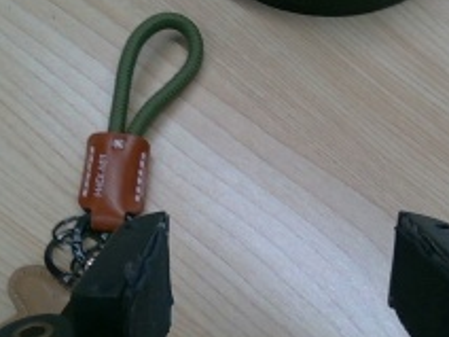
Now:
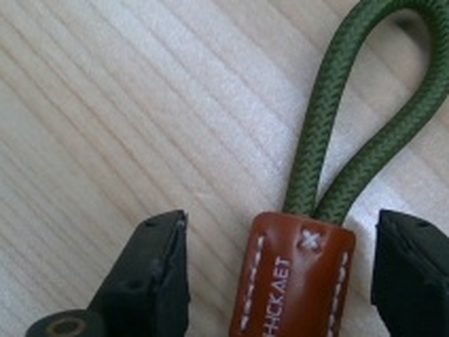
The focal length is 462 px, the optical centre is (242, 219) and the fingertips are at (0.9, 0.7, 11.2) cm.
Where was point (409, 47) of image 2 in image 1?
[180, 50]
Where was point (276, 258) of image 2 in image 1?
[100, 154]
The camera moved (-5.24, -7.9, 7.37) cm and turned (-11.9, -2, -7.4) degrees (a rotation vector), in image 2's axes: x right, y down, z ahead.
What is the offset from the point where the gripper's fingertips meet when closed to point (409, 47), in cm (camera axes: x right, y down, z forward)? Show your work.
Same point in image 1: (180, 50)
Lens distortion: small
With the camera's turn undone = (180, 50) rotated by (11.9, 2, 7.4) degrees = (222, -75)
Disparity in x = 222 − 409 = -187 px
Pixels from centre = 222 − 242 = -20 px
Depth = (focal length × move right − pixels from centre × move ahead) / disparity = (462 × (-5.24) − (-20) × 7.37) / (-187) = (-2420.88 − (-147.4)) / (-187) = -2273.48 / (-187) = 12.2 cm
Right of the camera = (x − centre x) × depth / focal length = (409 − 242) × 12.2 / 462 = 4.4 cm
Down from the camera = (y − centre y) × depth / focal length = (47 − 219) × 12.2 / 462 = -4.5 cm
From the fingertips = (right, down, depth) − fingertips = (4.4, -4.5, 12.2) − (0.9, 0.7, 11.2) = (3.5, -5.2, 1.0) cm
Is that point where the fingertips would close? no
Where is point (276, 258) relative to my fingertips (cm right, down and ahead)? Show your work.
Same point in image 1: (100, 154)
Lens distortion: small
With the camera's turn undone = (100, 154) rotated by (11.9, 2, 7.4) degrees = (126, 35)
Disparity in y = 35 − 258 = -223 px
Pixels from centre = 35 − 219 = -184 px
Depth = (focal length × move down − pixels from centre × move ahead) / disparity = (462 × (-7.9) − (-184) × 7.37) / (-223) = (-3649.8 − (-1356.08)) / (-223) = -2293.72 / (-223) = 10.3 cm
Right of the camera = (x − centre x) × depth / focal length = (276 − 242) × 10.3 / 462 = 0.8 cm
Down from the camera = (y − centre y) × depth / focal length = (258 − 219) × 10.3 / 462 = 0.9 cm
From the fingertips = (right, down, depth) − fingertips = (0.8, 0.9, 10.3) − (0.9, 0.7, 11.2) = (-0.1, 0.2, -0.9) cm
Is that point where the fingertips would close? yes
